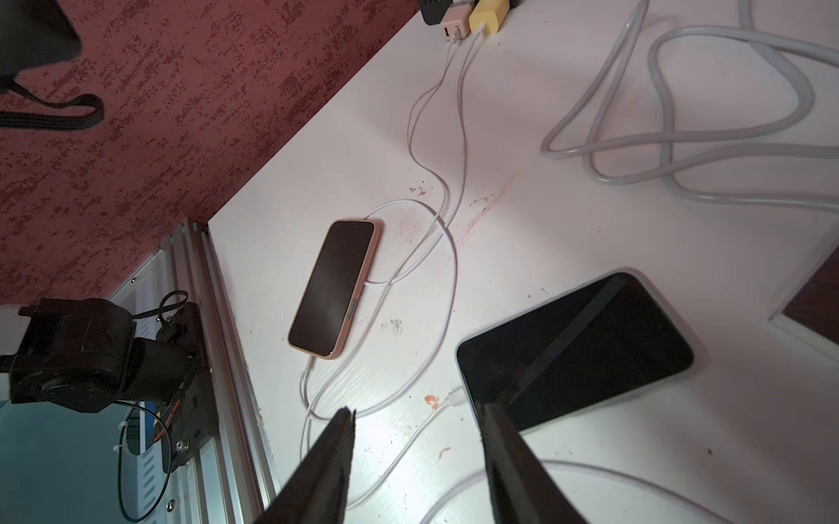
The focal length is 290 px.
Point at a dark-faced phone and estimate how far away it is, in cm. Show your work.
Position in the image: (598, 343)
Edge pixels: (466, 389), (667, 315)
Size in the image = √((667 − 466)² + (389 − 315)²) = 214 px
True size ≈ 14.7 cm
Depth = focal length × true size ÷ size in the image = 290 × 14.7 ÷ 214 = 19.9 cm
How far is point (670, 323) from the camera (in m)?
0.196
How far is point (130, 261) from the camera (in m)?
0.553
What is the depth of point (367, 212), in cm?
37.2
